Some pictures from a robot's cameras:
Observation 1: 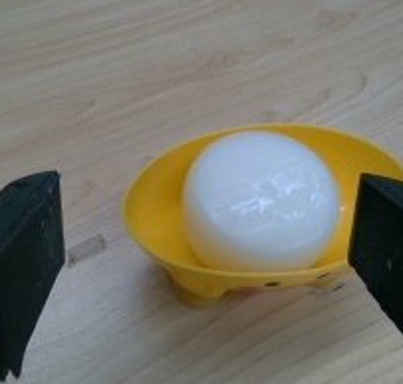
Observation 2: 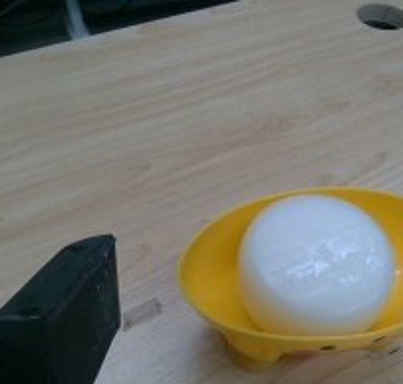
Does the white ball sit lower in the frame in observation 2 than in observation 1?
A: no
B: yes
B
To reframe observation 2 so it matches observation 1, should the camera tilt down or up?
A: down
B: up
A
